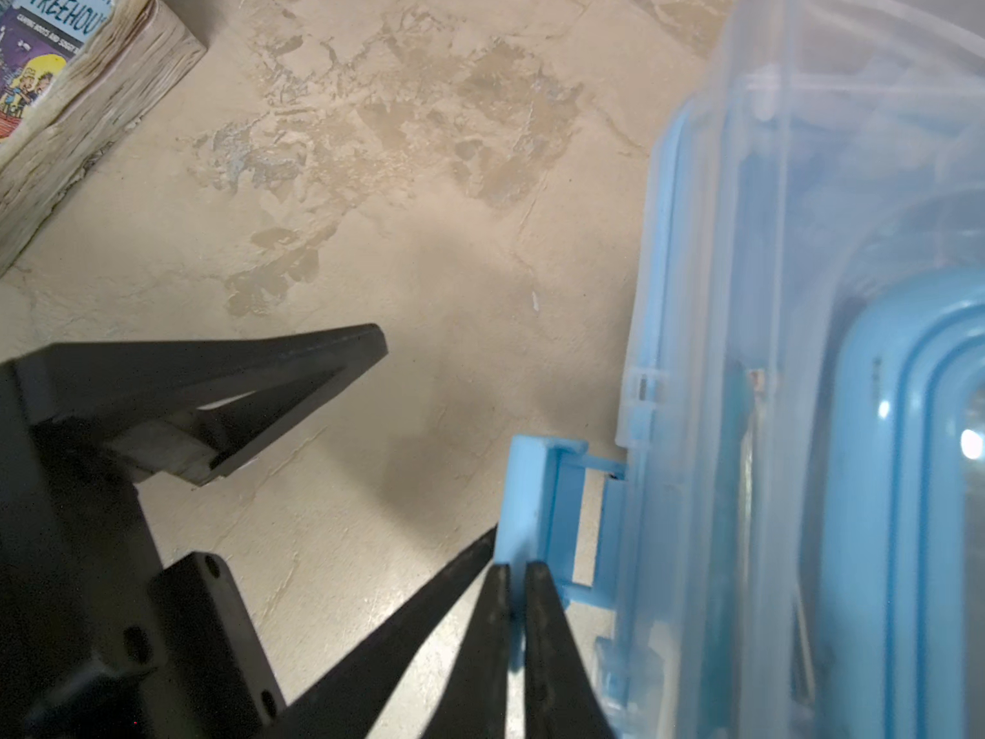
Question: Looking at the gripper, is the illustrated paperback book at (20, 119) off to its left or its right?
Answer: Left.

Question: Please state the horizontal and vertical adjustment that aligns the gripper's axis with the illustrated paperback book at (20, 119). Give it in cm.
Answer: Left by 28.8 centimetres, then up by 8.4 centimetres.

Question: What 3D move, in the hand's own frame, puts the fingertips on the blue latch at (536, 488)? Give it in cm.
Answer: Right by 0.5 centimetres, then up by 1.5 centimetres, then forward by 1.5 centimetres.

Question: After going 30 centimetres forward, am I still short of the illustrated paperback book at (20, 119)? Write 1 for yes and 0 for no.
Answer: 0

